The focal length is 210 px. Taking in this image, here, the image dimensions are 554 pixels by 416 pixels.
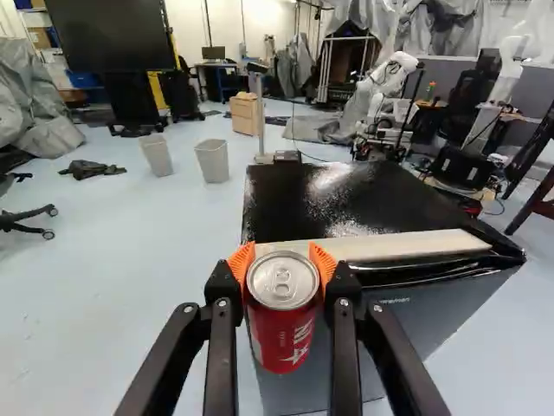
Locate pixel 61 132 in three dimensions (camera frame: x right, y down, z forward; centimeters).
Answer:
(-318.9, -121.2, 283.9)

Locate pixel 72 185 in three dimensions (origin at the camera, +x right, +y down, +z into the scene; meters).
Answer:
(-2.242, -0.341, 2.128)

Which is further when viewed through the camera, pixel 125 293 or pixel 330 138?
pixel 330 138

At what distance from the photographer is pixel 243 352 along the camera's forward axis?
3.024 feet

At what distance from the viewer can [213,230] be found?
5.202ft

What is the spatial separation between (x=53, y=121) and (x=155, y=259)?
314.3cm

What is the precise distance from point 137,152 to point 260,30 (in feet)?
20.89

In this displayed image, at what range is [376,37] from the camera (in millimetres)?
3865

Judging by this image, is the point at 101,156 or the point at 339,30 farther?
the point at 339,30

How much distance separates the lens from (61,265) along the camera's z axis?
1.28 metres

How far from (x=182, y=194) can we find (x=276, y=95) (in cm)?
662.6

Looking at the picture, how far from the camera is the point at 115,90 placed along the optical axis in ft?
10.31

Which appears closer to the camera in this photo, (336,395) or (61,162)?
(336,395)

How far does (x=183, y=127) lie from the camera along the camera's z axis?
4.02 meters

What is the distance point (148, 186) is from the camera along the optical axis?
2112mm

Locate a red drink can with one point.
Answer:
(284,334)

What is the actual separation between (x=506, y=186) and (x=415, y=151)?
3.316 feet

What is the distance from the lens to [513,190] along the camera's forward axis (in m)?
2.17
